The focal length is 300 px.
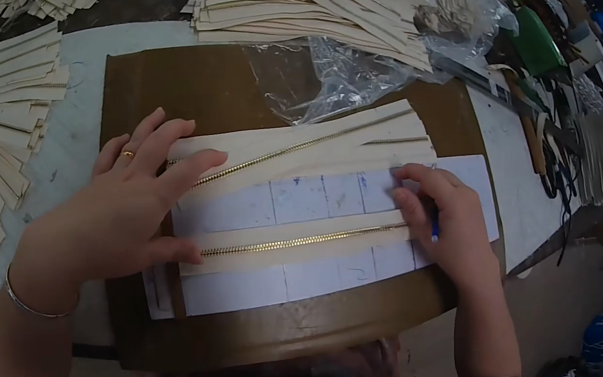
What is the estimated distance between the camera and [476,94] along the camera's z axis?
1.286 feet

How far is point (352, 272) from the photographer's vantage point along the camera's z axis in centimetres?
26.5

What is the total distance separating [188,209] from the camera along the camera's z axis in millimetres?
232

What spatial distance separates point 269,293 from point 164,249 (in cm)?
9.7

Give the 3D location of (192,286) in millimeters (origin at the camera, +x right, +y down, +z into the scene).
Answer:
(-88, 82, 222)

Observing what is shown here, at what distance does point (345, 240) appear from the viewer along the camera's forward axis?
0.879 ft

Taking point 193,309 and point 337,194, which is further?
point 337,194

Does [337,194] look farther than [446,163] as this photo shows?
No

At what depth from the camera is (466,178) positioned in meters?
0.328

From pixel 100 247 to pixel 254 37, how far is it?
0.855ft

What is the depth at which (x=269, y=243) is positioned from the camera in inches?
9.76

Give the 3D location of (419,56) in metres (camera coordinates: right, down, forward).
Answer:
(0.159, -0.169, 0.338)

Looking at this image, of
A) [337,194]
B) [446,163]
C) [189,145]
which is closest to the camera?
[189,145]

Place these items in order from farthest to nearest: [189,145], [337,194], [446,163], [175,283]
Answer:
[446,163]
[337,194]
[189,145]
[175,283]

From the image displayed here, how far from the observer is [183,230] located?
0.228 m

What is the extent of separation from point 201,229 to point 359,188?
15.2 centimetres

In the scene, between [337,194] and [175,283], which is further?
[337,194]

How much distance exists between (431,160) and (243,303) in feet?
0.822

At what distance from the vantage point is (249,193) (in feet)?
0.823

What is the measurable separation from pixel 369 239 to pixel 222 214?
0.455ft

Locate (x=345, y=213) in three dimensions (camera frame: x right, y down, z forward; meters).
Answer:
(0.041, 0.023, 0.273)

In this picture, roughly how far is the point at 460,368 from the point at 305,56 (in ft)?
1.402

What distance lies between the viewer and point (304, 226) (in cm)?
26.0
